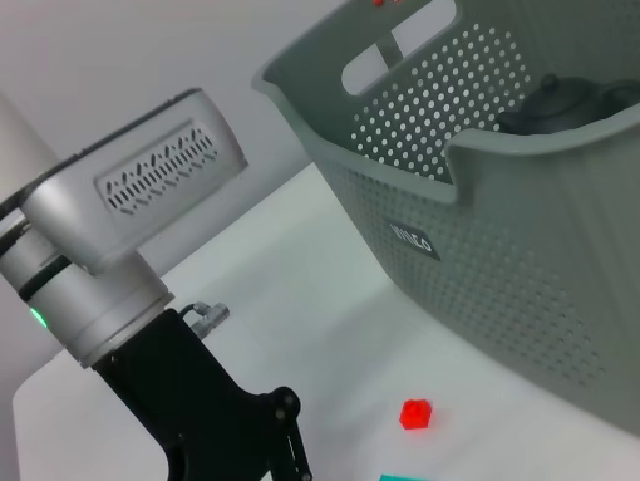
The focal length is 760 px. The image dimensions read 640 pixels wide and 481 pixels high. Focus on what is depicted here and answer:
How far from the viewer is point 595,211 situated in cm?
27.5

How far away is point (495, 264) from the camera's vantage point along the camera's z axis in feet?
1.186

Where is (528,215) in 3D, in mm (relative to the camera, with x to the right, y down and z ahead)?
(83, -10, 302)

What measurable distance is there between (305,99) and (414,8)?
11.1cm

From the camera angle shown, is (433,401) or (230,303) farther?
(230,303)

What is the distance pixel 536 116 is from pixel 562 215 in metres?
0.335

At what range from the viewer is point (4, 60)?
2.471ft

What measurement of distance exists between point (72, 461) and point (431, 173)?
0.392 m

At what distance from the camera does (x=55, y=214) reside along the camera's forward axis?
322 millimetres

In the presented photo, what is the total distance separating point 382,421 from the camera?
0.491 metres

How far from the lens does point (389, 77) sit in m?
0.593

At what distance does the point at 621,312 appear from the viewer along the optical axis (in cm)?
30.5

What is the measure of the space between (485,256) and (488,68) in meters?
0.302

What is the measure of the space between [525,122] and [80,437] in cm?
46.6

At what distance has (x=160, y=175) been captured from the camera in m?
0.339

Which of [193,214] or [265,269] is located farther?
[193,214]

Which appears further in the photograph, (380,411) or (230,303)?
(230,303)

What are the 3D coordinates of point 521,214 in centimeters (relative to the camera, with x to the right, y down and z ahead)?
(8.1, -1.1, 30.6)

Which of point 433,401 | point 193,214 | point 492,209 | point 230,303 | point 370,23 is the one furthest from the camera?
point 193,214

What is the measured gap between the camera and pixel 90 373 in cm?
76.7

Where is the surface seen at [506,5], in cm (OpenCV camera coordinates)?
(14.6, -18.4, 60.6)

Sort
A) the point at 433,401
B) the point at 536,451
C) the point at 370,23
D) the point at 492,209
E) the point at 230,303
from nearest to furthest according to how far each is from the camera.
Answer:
the point at 492,209, the point at 536,451, the point at 433,401, the point at 370,23, the point at 230,303

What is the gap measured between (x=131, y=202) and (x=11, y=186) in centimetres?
6.6
